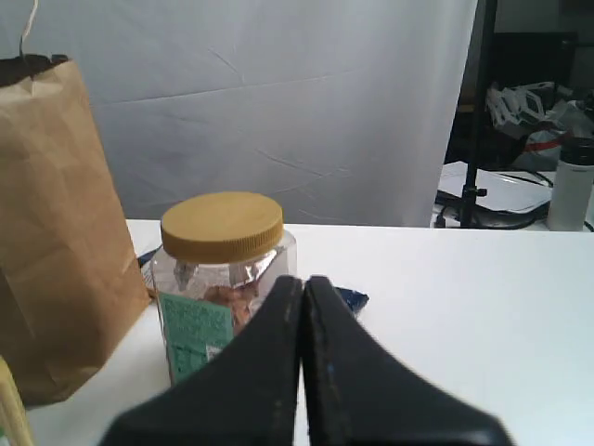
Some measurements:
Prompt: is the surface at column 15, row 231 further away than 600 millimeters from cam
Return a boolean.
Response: false

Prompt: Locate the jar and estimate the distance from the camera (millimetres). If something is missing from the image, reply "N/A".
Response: column 224, row 243, 321 millimeters

